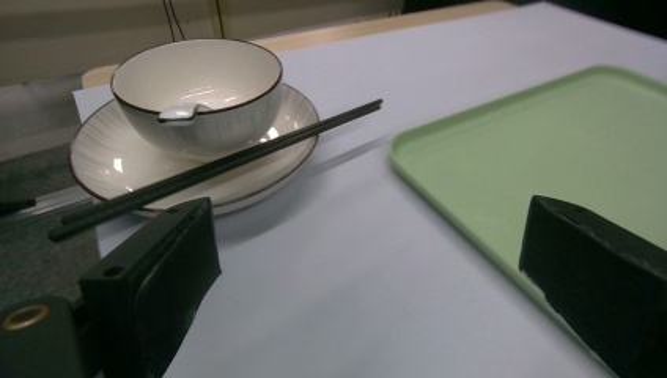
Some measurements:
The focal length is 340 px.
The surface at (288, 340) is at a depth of 19 cm.
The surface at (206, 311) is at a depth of 19 cm.
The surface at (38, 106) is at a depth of 128 cm.
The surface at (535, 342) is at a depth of 19 cm.
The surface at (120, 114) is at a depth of 29 cm.
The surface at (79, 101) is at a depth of 34 cm.
